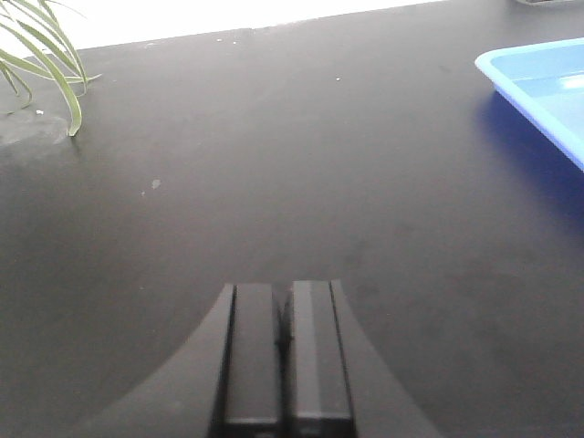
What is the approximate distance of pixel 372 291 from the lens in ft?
0.892

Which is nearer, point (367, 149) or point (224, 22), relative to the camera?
point (367, 149)

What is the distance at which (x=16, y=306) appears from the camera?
304 millimetres

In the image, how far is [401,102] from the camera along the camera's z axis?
1.548 ft

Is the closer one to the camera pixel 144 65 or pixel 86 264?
pixel 86 264

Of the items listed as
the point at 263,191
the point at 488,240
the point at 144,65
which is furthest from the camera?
the point at 144,65

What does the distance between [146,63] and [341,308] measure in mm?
680

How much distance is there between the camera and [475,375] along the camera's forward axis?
22.1 cm

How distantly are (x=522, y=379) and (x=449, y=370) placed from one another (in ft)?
0.108

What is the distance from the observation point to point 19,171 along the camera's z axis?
463 mm

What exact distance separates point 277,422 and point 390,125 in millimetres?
390

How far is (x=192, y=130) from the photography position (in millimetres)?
487

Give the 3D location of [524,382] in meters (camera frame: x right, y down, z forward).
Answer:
(0.114, 0.087, 0.215)

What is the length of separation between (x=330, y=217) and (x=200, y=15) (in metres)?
0.597

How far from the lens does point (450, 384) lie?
8.63 inches

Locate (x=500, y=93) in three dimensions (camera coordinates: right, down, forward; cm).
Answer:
(21.7, -10.7, 45.3)

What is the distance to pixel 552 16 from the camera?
64.0cm

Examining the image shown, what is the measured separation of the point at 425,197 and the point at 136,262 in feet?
0.715

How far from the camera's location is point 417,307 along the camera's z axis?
258 mm

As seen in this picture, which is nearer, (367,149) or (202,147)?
(367,149)

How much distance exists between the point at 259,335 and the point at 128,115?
1.650 feet

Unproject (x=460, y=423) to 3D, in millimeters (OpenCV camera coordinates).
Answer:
(80, 101, 204)

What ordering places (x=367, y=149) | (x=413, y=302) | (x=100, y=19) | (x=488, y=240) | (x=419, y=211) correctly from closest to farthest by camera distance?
(x=413, y=302) < (x=488, y=240) < (x=419, y=211) < (x=367, y=149) < (x=100, y=19)
